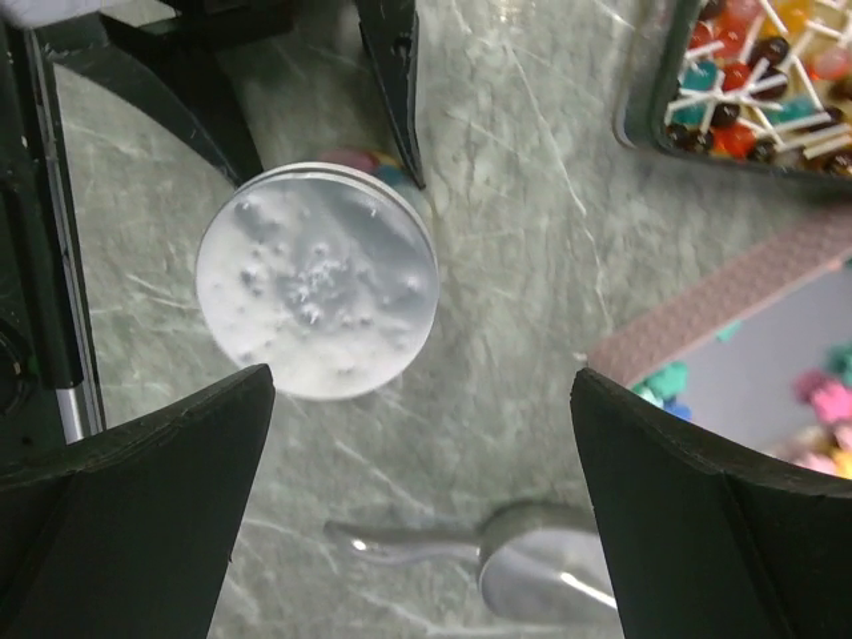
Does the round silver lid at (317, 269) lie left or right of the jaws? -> Left
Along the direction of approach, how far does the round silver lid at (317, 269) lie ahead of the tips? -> 43 millimetres
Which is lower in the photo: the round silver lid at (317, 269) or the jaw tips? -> The jaw tips
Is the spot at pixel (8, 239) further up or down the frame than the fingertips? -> Up
